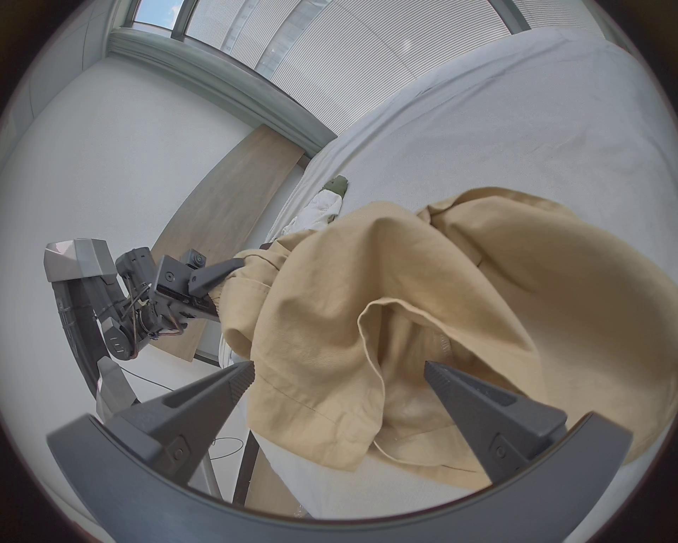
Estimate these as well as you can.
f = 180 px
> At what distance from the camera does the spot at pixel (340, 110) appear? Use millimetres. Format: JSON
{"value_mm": 962}
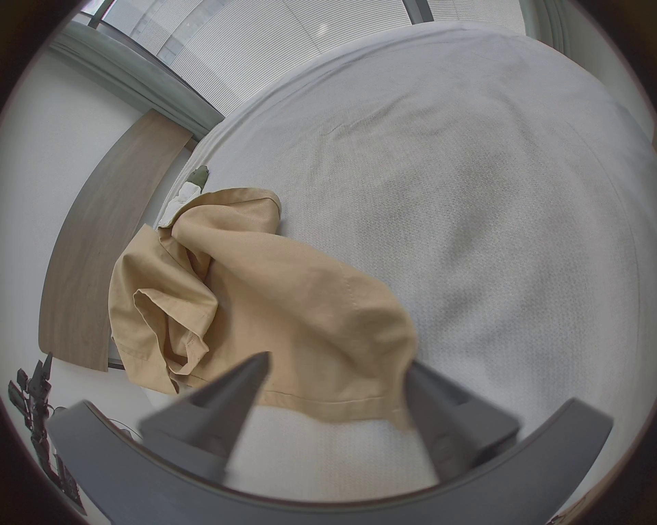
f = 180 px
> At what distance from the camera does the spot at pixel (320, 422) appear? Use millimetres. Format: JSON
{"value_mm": 92}
